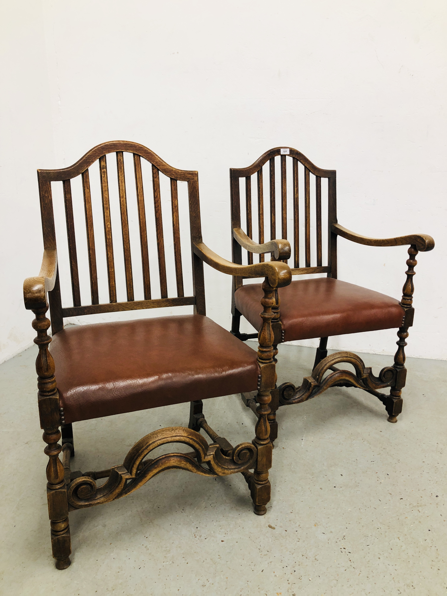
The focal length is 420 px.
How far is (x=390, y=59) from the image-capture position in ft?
7.43

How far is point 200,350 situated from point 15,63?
2254 mm

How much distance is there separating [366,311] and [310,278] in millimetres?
410

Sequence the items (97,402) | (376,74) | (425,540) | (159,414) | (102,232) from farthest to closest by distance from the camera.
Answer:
1. (102,232)
2. (376,74)
3. (159,414)
4. (425,540)
5. (97,402)

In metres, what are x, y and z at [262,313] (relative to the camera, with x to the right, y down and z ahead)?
(0.10, 0.04, 1.11)

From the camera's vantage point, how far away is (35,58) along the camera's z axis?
2.55 meters

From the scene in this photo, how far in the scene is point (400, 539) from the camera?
115cm

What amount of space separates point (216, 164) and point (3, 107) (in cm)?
123

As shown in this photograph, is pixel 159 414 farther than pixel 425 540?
Yes

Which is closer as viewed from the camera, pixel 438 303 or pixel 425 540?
pixel 425 540

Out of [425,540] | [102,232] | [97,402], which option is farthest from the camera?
[102,232]

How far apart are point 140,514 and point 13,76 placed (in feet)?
7.96

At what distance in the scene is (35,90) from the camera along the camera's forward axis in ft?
8.46

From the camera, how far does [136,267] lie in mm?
2941

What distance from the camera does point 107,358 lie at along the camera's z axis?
1.08 m

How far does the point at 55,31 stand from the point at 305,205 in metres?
1.97

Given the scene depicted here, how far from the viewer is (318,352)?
204 cm

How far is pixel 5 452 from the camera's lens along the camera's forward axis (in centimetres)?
156

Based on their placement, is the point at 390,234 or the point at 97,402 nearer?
the point at 97,402

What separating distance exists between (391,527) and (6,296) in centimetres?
225

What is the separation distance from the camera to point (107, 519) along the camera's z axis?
123cm

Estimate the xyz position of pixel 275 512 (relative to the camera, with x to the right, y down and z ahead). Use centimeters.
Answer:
(15, 63, 125)

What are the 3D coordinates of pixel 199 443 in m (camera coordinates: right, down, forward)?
(-0.06, 0.39, 1.12)
